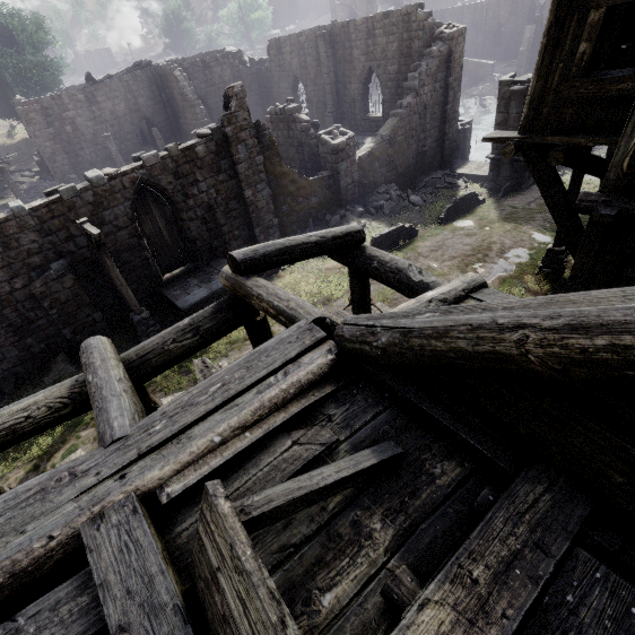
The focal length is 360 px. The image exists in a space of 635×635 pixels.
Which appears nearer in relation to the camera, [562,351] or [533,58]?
[562,351]

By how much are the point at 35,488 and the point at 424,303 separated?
13.3 ft

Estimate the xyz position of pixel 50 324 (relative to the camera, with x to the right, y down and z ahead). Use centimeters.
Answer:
(-968, 27, 1268)

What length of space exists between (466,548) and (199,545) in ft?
5.08

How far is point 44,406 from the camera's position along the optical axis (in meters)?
4.49

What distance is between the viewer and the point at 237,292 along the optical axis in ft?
17.2

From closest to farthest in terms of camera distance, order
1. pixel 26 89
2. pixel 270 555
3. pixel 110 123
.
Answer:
pixel 270 555 → pixel 110 123 → pixel 26 89

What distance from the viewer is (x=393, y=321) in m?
2.81

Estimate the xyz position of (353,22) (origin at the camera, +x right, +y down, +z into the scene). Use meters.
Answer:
(2.35, -19.85, 24.44)

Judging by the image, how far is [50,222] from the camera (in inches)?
454

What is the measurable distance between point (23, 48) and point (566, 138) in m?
58.9

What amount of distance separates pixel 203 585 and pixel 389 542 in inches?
46.2

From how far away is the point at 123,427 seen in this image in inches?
122

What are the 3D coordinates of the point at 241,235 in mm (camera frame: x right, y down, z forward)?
(-3562, -3792, 16648)

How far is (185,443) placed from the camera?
2863mm

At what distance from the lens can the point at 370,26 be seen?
2378cm

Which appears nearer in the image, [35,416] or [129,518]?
[129,518]

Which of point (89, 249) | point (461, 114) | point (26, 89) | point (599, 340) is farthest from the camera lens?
point (461, 114)

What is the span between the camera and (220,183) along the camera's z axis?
49.4 feet

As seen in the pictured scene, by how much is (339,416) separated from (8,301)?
1348 centimetres

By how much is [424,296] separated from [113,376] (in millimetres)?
3679

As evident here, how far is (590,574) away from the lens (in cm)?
197

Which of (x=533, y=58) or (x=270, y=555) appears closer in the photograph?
(x=270, y=555)
